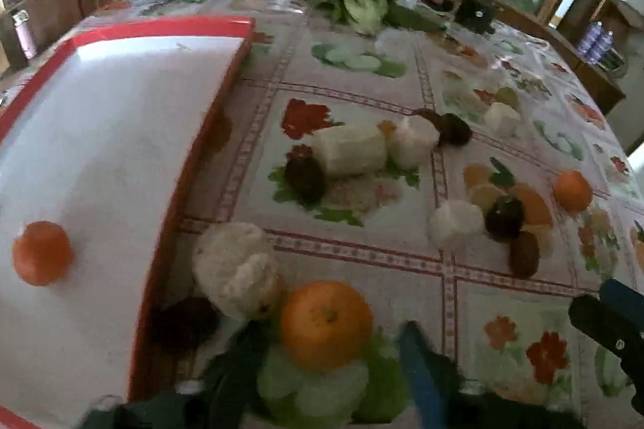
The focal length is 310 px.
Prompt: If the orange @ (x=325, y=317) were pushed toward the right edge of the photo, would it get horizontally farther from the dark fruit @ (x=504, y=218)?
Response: No

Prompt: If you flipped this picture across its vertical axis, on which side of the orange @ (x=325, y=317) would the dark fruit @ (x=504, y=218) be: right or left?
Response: Left

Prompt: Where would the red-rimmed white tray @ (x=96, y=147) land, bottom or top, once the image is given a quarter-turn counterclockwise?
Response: Bottom

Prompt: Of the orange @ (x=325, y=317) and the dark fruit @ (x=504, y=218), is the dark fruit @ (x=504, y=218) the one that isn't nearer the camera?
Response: Yes

